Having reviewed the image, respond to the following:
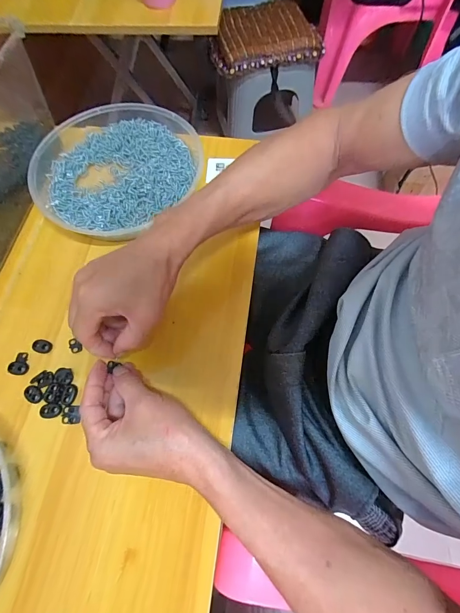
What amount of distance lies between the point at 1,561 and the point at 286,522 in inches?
9.89

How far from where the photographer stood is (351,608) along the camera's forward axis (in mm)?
217

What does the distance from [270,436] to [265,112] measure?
1227mm

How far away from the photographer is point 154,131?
1.529ft

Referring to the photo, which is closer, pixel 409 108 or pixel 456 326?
pixel 456 326

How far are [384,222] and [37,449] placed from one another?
0.509 meters

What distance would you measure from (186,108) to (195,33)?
2.176ft

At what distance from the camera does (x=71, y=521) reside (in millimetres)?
291

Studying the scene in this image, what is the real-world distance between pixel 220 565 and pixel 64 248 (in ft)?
1.297

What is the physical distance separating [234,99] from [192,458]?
0.994 m

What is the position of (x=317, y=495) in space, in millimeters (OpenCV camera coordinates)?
(100, 216, 359)

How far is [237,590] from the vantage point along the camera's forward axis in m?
0.273

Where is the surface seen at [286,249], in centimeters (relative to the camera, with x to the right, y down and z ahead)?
(8.3, -8.4, 45.9)

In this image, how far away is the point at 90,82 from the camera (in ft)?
2.926

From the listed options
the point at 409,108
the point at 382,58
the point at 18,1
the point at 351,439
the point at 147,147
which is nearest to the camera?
the point at 409,108

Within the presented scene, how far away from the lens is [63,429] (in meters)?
0.325

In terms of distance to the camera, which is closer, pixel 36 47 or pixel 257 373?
pixel 257 373

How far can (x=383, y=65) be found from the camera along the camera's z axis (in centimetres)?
112.6

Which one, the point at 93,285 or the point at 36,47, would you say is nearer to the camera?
the point at 93,285

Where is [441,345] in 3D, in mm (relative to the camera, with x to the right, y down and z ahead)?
(161, 30, 239)

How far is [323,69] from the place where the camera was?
1.122 metres

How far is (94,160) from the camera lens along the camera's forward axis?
46.6 cm

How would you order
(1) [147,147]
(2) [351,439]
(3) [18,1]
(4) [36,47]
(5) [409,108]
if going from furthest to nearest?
(4) [36,47]
(3) [18,1]
(1) [147,147]
(2) [351,439]
(5) [409,108]
